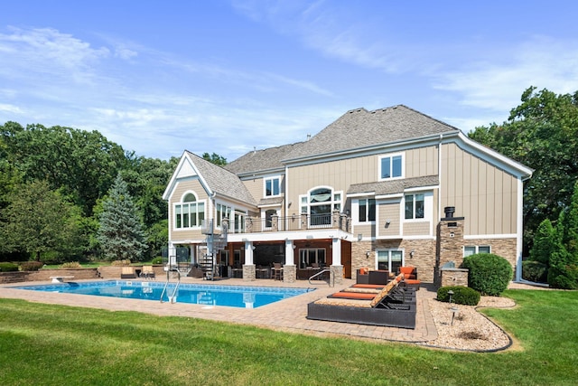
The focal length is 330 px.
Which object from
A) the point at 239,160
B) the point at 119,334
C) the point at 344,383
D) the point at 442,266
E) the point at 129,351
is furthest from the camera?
the point at 239,160

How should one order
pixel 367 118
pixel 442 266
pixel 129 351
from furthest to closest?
pixel 367 118
pixel 442 266
pixel 129 351

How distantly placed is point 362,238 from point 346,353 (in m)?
15.1

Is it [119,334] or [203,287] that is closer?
[119,334]

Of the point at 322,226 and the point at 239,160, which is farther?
the point at 239,160

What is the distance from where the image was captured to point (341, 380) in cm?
479

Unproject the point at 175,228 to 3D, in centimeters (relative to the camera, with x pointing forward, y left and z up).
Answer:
(2389, 814, -253)

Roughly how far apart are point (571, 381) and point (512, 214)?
46.6 feet

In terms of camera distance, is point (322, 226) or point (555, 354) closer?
point (555, 354)

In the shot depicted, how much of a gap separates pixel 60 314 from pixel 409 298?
10.3m

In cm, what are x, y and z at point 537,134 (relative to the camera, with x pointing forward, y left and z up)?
(2536, -1896, 447)

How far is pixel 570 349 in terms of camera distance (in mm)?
6473

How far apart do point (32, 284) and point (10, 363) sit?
693 inches

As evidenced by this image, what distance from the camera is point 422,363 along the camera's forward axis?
548cm

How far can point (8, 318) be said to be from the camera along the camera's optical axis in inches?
341

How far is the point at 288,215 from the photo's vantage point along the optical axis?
925 inches

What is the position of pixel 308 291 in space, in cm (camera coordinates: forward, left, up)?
(1608, -94, -476)

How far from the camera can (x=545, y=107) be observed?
28.2 m

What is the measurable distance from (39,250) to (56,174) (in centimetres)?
2020

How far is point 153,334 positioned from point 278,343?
2710 millimetres

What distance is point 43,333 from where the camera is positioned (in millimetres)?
7180

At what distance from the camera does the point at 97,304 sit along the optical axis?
11.7 metres

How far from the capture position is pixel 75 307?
34.7ft
